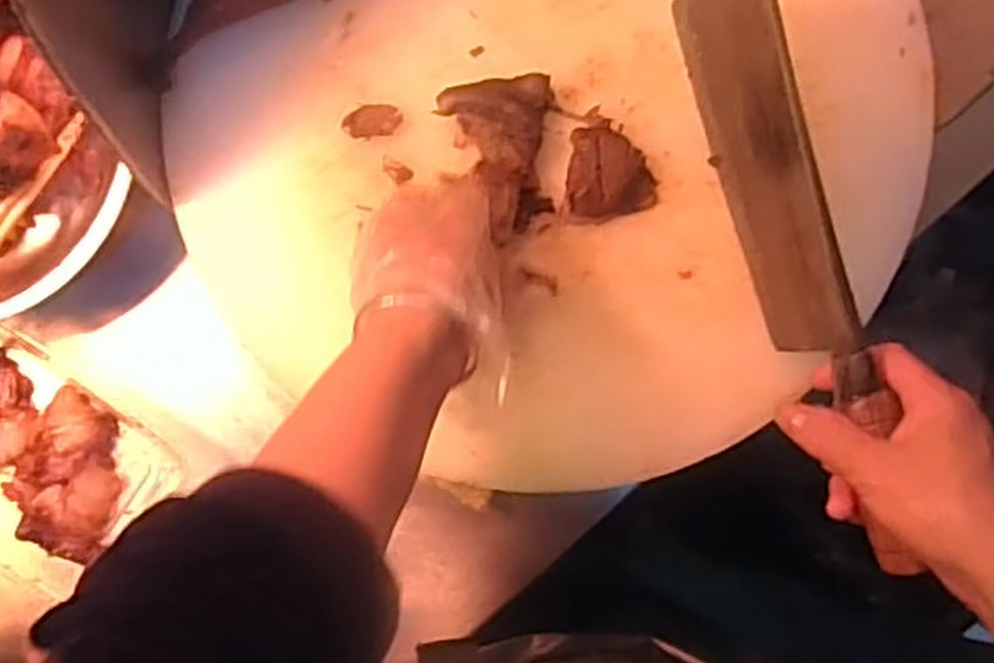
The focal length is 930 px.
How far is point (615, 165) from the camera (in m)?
0.491
